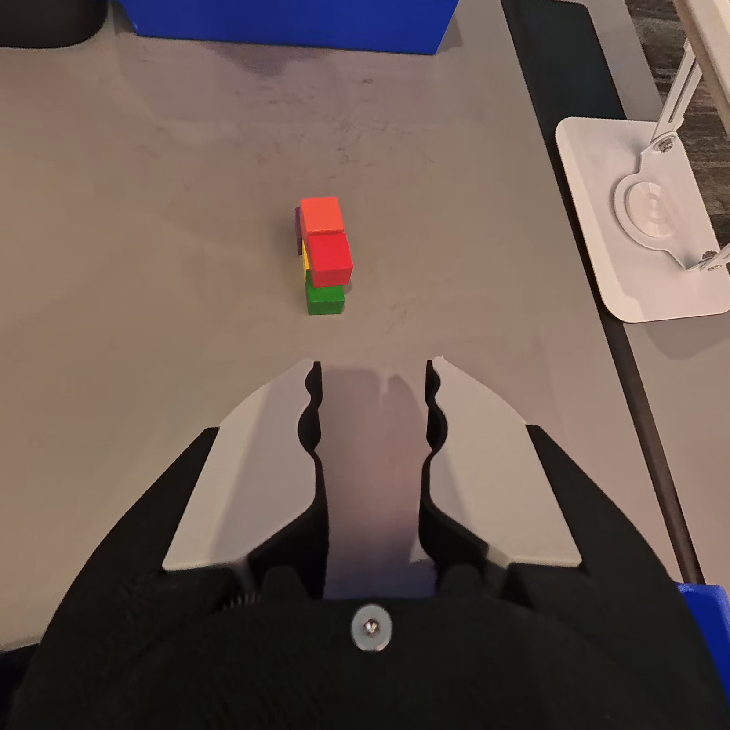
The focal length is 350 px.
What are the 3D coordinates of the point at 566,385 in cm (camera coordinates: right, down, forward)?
(17.6, 1.8, 30.0)

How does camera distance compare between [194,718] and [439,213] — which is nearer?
[194,718]

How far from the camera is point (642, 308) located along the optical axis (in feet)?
1.084

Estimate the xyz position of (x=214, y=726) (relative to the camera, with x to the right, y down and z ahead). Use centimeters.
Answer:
(-1.8, 4.3, 4.0)

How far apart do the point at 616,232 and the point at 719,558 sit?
308 millimetres

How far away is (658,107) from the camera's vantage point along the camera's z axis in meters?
0.409

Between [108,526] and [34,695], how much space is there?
0.212 metres

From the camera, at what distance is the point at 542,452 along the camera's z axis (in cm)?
8.3

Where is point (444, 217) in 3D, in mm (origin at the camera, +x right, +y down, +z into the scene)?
(72, -131, 319)

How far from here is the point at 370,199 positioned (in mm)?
310

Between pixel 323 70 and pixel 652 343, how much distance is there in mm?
396

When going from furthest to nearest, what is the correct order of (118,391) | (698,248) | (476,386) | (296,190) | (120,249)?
(698,248)
(296,190)
(120,249)
(118,391)
(476,386)

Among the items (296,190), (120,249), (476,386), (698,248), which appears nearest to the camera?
(476,386)

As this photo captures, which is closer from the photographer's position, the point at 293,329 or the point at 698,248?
the point at 293,329

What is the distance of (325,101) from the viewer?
0.326 metres

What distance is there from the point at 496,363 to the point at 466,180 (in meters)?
0.175

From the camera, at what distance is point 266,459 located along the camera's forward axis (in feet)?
0.275

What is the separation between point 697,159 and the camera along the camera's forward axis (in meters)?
1.518

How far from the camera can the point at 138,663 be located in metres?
0.050

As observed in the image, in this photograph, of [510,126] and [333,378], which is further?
[510,126]

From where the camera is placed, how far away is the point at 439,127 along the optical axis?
34.3 cm

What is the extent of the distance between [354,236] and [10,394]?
0.839ft

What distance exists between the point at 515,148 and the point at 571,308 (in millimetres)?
170
